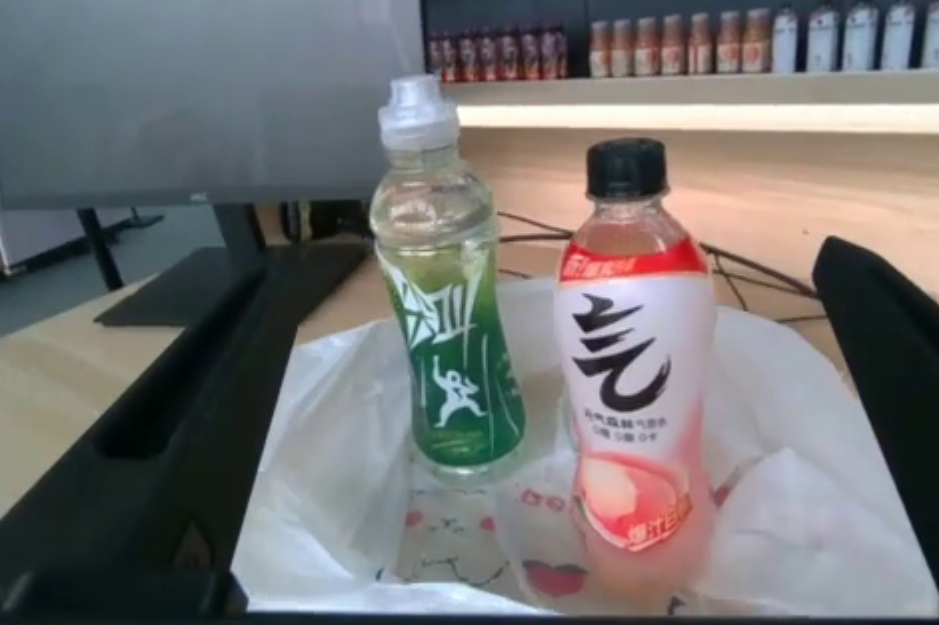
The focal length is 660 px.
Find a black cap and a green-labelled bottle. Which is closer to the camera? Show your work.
Black cap: at (626, 158), depth: about 23.8 cm
Green-labelled bottle: at (434, 224), depth: about 32.4 cm
Depths: 23.8 < 32.4
Answer: black cap
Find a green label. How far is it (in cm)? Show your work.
Pixel: (466, 396)
Opposite edges: (411, 361), (503, 343)
Size in the image = sqrt((503 - 411)^2 + (361 - 343)^2) = 94 px
True size: about 5.2 cm
Depth = focal length * true size / size in the image = 660 * 5.2 / 94 = 36.5 cm
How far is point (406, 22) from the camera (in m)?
0.567
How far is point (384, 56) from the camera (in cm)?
57.7
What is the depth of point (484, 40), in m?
2.052
